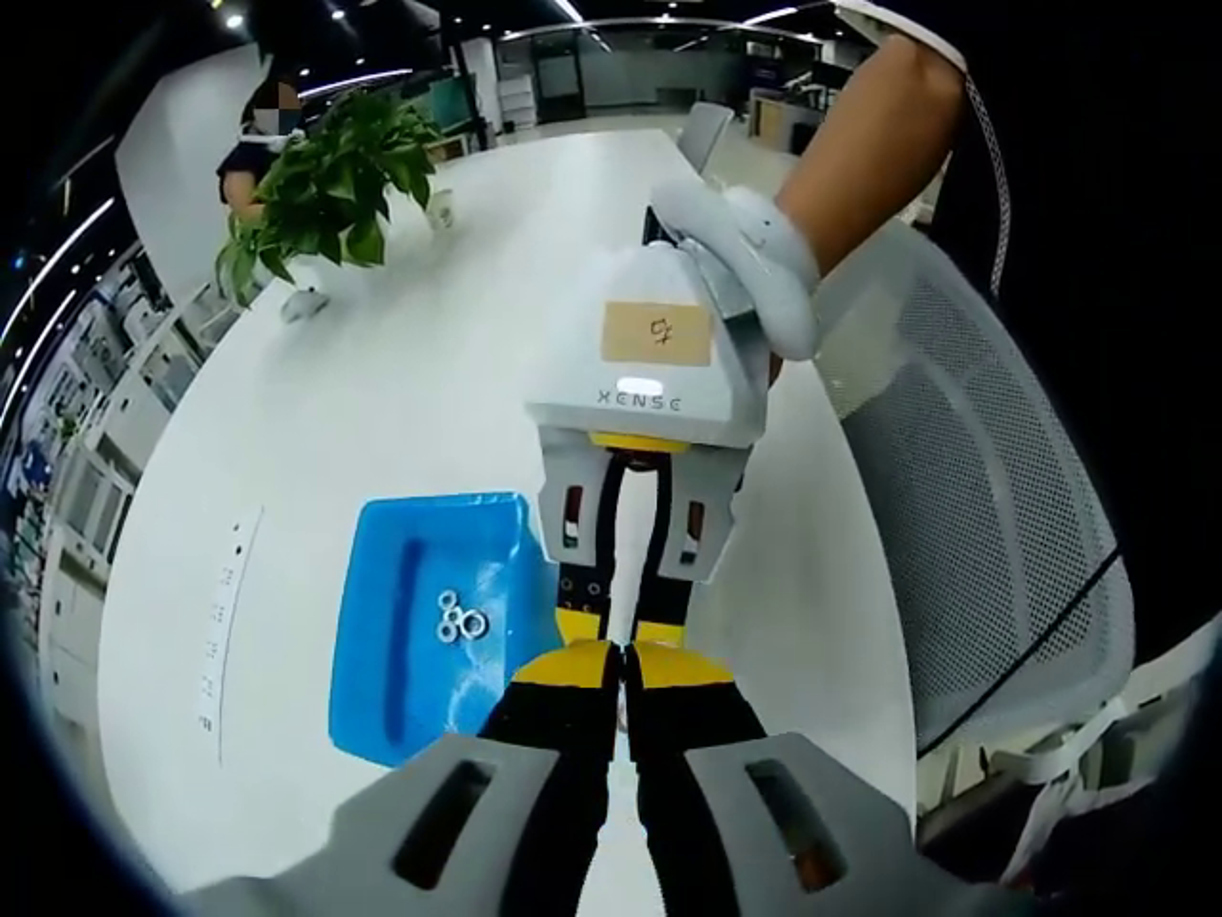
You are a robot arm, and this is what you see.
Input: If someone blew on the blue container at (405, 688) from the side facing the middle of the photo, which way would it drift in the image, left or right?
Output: left
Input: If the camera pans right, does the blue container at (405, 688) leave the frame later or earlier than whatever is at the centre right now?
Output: earlier
